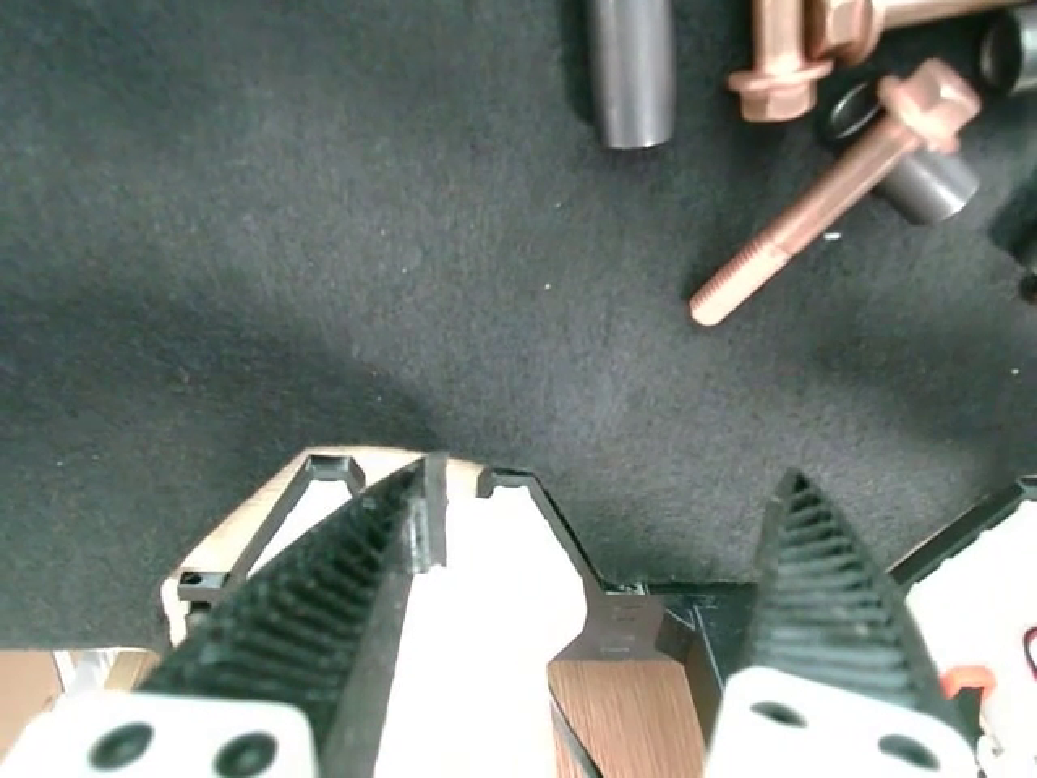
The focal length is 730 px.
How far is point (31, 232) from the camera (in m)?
0.18
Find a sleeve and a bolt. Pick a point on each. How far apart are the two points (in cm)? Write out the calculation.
Sleeve: pixel (632, 67), depth ≈ 14.5 cm
Bolt: pixel (810, 201), depth ≈ 16.0 cm
Gap in the image plane ≈ 4.7 cm
Depth gap = 16.0 - 14.5 = 1.5 cm
Distance = √(gap in the image plane² + depth gap²) = √(4.7² + 1.5²) = 4.9 cm
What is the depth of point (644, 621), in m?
0.25
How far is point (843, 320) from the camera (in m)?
0.19
